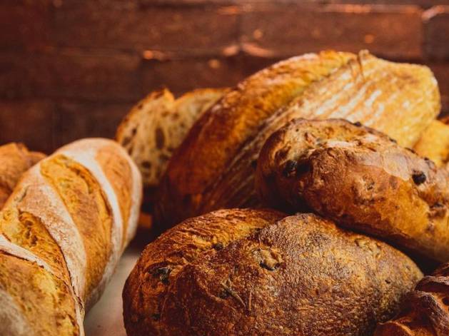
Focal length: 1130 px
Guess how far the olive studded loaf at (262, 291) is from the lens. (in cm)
Depth: 83.9cm.
